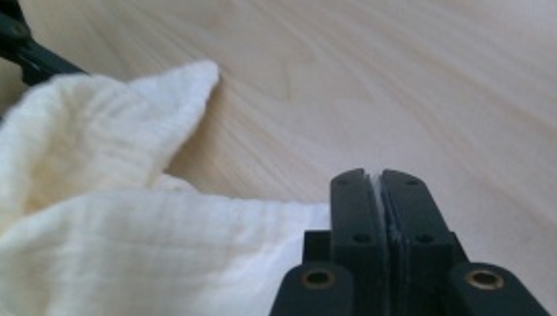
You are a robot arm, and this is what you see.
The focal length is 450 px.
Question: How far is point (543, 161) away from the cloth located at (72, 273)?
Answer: approx 14.2 centimeters

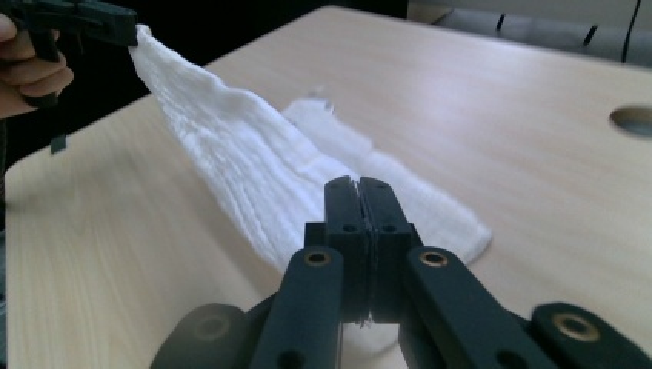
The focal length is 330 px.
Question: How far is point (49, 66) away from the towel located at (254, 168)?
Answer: approx 21.8 centimeters

